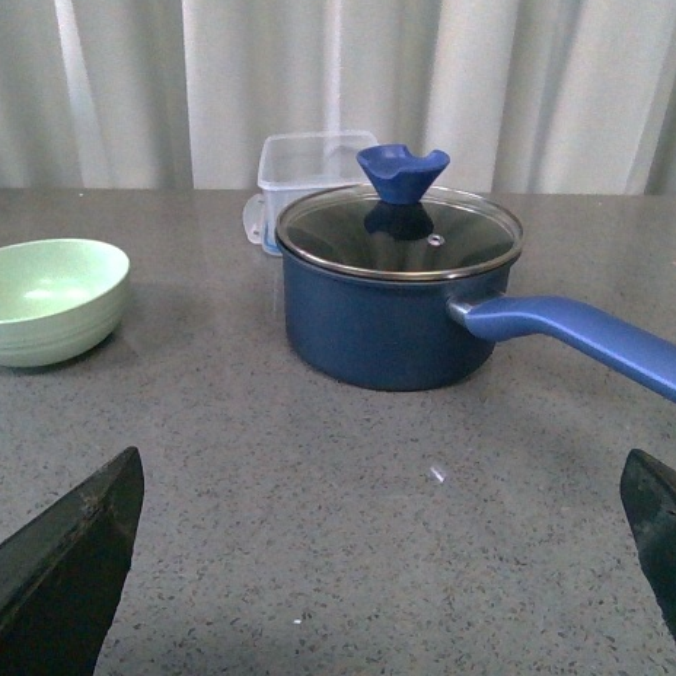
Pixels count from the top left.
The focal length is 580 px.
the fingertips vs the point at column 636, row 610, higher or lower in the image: higher
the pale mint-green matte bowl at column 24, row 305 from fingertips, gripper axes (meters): 0.25 to the left, 0.14 down and 0.34 forward
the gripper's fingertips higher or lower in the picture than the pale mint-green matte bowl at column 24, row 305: lower
